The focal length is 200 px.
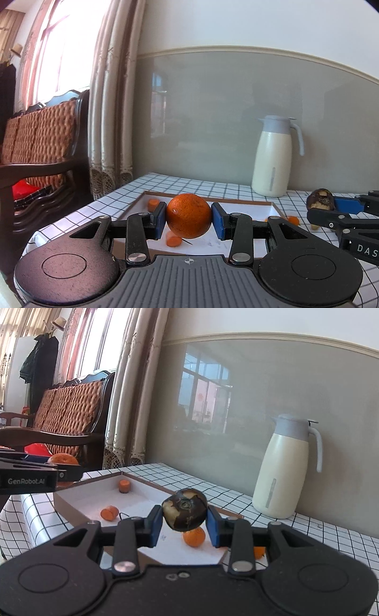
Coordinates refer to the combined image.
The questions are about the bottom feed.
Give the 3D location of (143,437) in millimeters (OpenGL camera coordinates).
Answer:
(-199, 106, -844)

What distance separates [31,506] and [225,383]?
0.698 meters

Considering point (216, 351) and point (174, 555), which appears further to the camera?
point (216, 351)

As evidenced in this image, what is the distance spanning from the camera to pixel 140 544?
0.302 ft

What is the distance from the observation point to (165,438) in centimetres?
84.9

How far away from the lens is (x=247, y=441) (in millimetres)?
644

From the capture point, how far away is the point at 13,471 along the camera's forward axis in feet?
0.318

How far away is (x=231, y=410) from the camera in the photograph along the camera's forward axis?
26.43 inches

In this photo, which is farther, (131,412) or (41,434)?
(131,412)

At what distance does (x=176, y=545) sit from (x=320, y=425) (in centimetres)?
51.7

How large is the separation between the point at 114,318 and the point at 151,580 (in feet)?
6.135

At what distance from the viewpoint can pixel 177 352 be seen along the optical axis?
790 mm

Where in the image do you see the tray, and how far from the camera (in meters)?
(142,502), 0.455 meters

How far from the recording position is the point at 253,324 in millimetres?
588

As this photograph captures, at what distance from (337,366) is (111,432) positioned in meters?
0.908

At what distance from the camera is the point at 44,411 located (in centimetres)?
154.4

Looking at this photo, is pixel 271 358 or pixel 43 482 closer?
pixel 43 482

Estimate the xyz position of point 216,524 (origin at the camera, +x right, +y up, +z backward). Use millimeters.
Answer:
(15, -34, -105)
